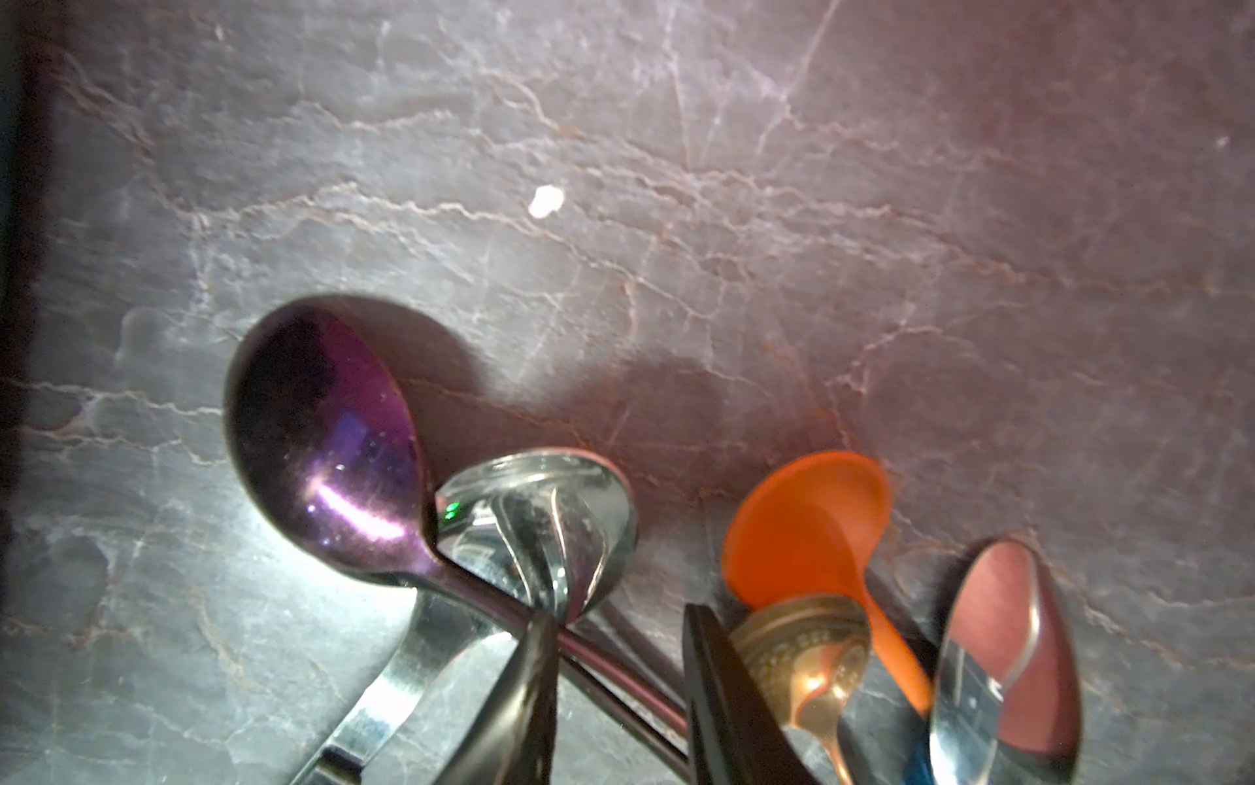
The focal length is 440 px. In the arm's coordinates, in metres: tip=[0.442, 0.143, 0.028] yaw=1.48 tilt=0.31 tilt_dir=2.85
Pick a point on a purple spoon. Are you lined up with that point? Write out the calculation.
Purple spoon: at (325, 443)
Where the gripper would land: (618, 589)
Offset right in the image ≈ -0.059 m
Offset up in the image ≈ 0.040 m
Image right, in the arm's axes = (cos(yaw), sin(yaw)) = (cos(1.48), sin(1.48)) = (0.091, 0.996)
Image up, in the arm's axes = (-sin(yaw), cos(yaw)) = (-0.996, 0.091)
Move = offset right × image right + offset up × image up = -0.059 × (0.091, 0.996) + 0.040 × (-0.996, 0.091) = (-0.045, -0.055) m
New position = tip + move = (0.442, 0.143) + (-0.045, -0.055) = (0.397, 0.088) m
Length of the move = √((-0.045)² + (-0.055)²) = 0.071 m
Lined up (within 0.02 m)? 0.071 ≥ 0.02, so no
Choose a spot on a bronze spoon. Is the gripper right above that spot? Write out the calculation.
Bronze spoon: at (808, 652)
Where the gripper would land: (618, 589)
Offset right in the image ≈ 0.040 m
Offset up in the image ≈ -0.003 m
Image right, in the arm's axes = (cos(yaw), sin(yaw)) = (cos(1.48), sin(1.48)) = (0.091, 0.996)
Image up, in the arm's axes = (-sin(yaw), cos(yaw)) = (-0.996, 0.091)
Move = offset right × image right + offset up × image up = 0.040 × (0.091, 0.996) + (-0.003) × (-0.996, 0.091) = (0.007, 0.040) m
New position = tip + move = (0.442, 0.143) + (0.007, 0.040) = (0.449, 0.183) m
Length of the move = √(0.007² + 0.040²) = 0.041 m
Lined up (within 0.02 m)? 0.041 ≥ 0.02, so no
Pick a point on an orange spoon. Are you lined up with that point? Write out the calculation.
Orange spoon: at (808, 524)
Where the gripper would land: (618, 589)
Offset right in the image ≈ 0.045 m
Offset up in the image ≈ 0.018 m
Image right, in the arm's axes = (cos(yaw), sin(yaw)) = (cos(1.48), sin(1.48)) = (0.091, 0.996)
Image up, in the arm's axes = (-sin(yaw), cos(yaw)) = (-0.996, 0.091)
Move = offset right × image right + offset up × image up = 0.045 × (0.091, 0.996) + 0.018 × (-0.996, 0.091) = (-0.014, 0.046) m
New position = tip + move = (0.442, 0.143) + (-0.014, 0.046) = (0.428, 0.189) m
Length of the move = √((-0.014)² + 0.046²) = 0.048 m
Lined up (within 0.02 m)? 0.048 ≥ 0.02, so no
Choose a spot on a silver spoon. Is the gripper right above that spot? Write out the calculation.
Silver spoon: at (544, 524)
Where the gripper would land: (618, 589)
Offset right in the image ≈ -0.017 m
Offset up in the image ≈ 0.022 m
Image right, in the arm's axes = (cos(yaw), sin(yaw)) = (cos(1.48), sin(1.48)) = (0.091, 0.996)
Image up, in the arm's axes = (-sin(yaw), cos(yaw)) = (-0.996, 0.091)
Move = offset right × image right + offset up × image up = -0.017 × (0.091, 0.996) + 0.022 × (-0.996, 0.091) = (-0.023, -0.015) m
New position = tip + move = (0.442, 0.143) + (-0.023, -0.015) = (0.419, 0.128) m
Length of the move = √((-0.023)² + (-0.015)²) = 0.027 m
Lined up (within 0.02 m)? 0.027 ≥ 0.02, so no
